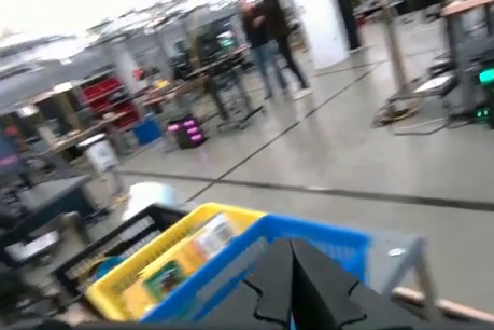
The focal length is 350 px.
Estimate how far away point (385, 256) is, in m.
0.300
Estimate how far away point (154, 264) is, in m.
0.294
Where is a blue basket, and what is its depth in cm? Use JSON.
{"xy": [199, 293], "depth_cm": 27.5}
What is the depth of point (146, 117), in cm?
566.5
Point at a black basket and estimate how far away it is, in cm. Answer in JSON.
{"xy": [142, 228], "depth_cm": 46.6}
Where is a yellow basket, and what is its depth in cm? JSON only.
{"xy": [103, 291], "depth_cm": 32.9}
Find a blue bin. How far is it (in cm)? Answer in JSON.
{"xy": [146, 129], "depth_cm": 577.5}
